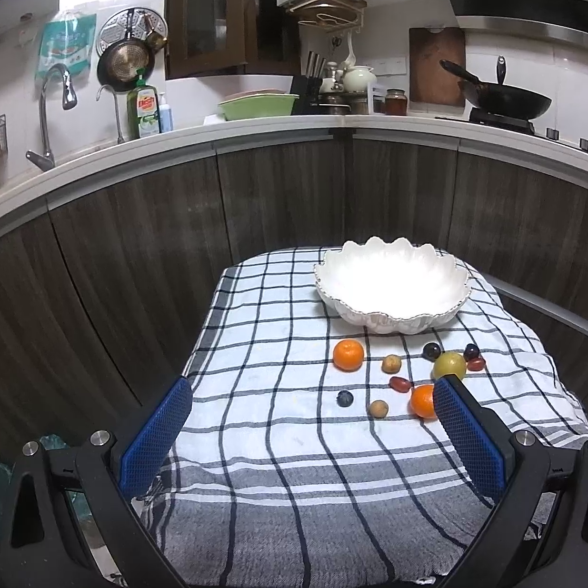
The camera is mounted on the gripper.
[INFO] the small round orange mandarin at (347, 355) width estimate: 4.4 cm
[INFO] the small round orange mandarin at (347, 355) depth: 38.9 cm
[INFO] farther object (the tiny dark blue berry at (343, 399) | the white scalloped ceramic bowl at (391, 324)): the white scalloped ceramic bowl
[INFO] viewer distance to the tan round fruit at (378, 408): 32.5 cm
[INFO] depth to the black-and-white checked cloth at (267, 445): 30.3 cm
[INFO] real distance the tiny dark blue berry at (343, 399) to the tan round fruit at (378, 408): 4.6 cm
